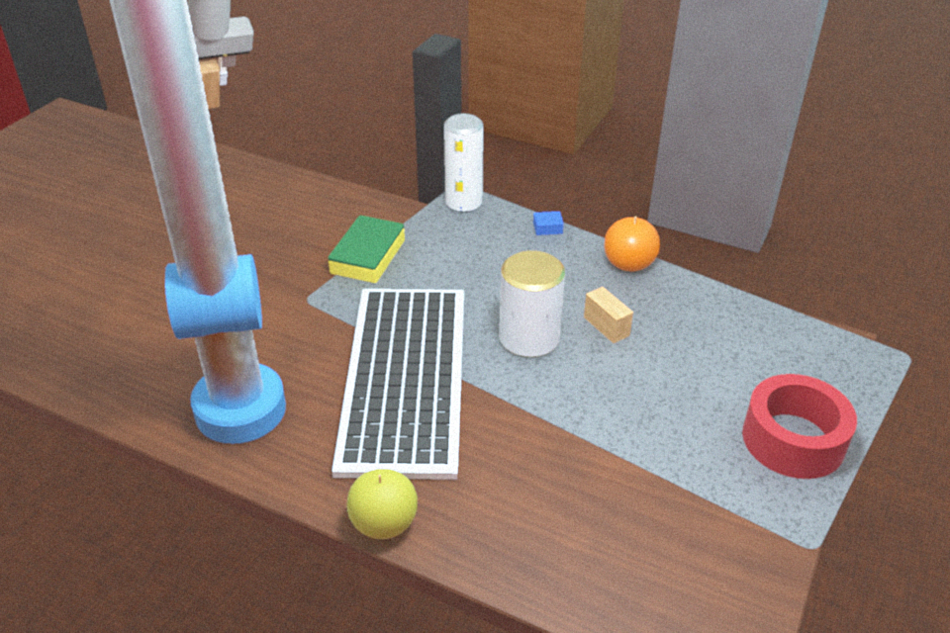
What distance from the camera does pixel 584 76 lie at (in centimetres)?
280.2

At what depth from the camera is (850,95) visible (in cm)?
324.9

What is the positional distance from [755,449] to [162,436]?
0.642 metres

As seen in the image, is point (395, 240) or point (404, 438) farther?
point (395, 240)

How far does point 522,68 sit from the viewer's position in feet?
9.310

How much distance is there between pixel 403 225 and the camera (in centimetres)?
128.8

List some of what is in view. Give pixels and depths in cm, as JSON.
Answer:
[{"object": "can", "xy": [463, 162], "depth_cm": 130.3}]

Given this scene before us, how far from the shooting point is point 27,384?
1.092 meters

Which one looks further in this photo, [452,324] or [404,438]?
[452,324]

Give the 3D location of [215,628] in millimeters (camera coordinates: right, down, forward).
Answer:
(-467, 562, 1692)

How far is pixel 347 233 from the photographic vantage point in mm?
1271

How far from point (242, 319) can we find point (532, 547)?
0.363m

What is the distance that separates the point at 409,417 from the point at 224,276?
258 mm

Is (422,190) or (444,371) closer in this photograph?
(444,371)

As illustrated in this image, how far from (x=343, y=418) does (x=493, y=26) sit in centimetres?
202.6

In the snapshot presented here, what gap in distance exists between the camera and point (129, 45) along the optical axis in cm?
75.4

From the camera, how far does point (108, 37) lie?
3.581 meters

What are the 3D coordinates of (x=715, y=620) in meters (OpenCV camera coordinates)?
(0.221, 0.279, 0.863)
